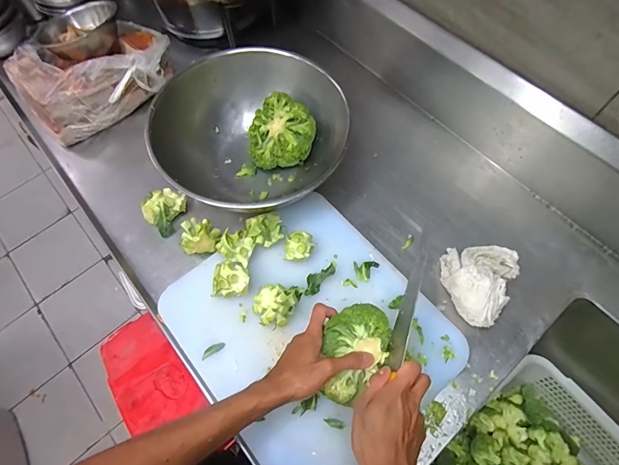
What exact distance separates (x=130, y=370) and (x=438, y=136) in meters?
0.999

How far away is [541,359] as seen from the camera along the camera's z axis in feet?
2.692

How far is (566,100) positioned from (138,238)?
2.522ft

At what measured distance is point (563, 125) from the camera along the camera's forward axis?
60.3 cm

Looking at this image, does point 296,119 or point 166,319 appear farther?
point 296,119

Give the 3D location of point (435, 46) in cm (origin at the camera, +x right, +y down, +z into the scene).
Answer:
(24.1, -35.7, 71.4)

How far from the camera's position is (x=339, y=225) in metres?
0.655

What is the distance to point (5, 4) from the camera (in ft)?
2.666

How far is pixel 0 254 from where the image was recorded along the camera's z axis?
5.214ft

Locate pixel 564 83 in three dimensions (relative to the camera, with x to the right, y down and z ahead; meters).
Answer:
(0.400, -0.233, 0.586)

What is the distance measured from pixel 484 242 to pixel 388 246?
17.5 centimetres

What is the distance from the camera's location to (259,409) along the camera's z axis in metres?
0.416

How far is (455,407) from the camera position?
556mm

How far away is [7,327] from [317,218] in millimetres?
1532

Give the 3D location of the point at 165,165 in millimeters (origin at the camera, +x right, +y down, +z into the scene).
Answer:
(-254, -118, 645)

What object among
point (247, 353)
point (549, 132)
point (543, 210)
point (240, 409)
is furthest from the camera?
point (543, 210)

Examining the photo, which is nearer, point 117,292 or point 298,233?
point 298,233

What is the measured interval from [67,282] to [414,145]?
1.506m

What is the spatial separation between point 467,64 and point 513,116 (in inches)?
5.08

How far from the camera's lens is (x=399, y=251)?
0.665 metres

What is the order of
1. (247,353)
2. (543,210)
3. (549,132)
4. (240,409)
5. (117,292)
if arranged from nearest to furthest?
(240,409) < (247,353) < (549,132) < (543,210) < (117,292)

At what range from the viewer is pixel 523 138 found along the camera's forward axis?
66.0 cm
